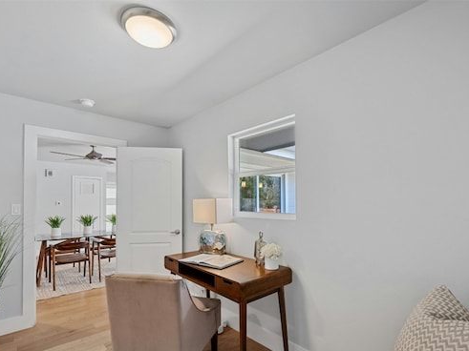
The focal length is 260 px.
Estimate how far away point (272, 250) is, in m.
1.931
